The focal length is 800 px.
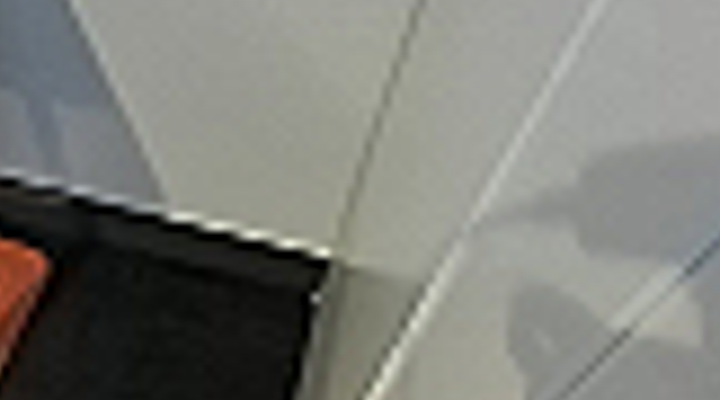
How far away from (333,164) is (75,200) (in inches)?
17.57

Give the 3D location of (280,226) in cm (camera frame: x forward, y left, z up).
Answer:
(135.6, 12.8, -4.7)

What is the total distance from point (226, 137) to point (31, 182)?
360 mm

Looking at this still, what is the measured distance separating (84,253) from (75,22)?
1.451ft

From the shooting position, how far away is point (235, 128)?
121.4 centimetres

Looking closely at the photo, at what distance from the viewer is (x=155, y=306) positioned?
1.349 meters

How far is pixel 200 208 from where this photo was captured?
1.355 m

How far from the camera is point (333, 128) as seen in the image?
1185 millimetres

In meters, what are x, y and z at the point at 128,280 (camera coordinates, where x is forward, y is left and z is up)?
(1.382, 0.378, -0.137)

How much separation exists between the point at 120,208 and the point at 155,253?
0.098 meters

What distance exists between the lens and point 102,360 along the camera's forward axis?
124.9cm

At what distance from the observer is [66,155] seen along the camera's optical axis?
1.308m

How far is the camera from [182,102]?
3.909ft

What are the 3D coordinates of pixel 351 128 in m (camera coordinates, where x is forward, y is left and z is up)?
(1.180, 0.009, 0.100)

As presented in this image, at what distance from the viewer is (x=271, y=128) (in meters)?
1.203

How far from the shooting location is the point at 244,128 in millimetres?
1211
